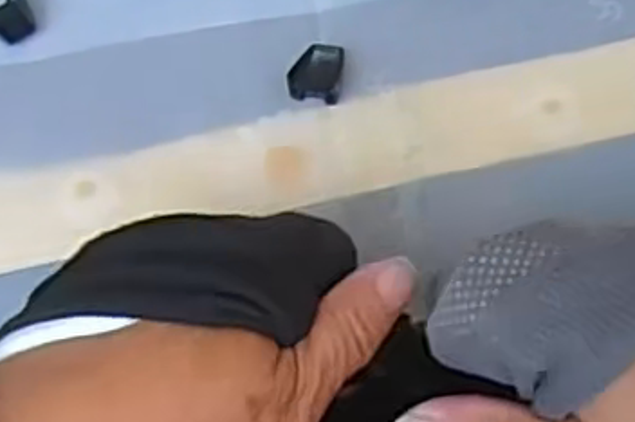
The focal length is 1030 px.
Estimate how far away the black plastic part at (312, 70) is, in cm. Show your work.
Endpoints: (326, 44), (326, 104)
Real size ≈ 2.3 cm
Apparent size = 104 - 44 = 60 px
Distance = focal length · real size / apparent size = 1030 · 2.3 / 60 = 39.5 cm
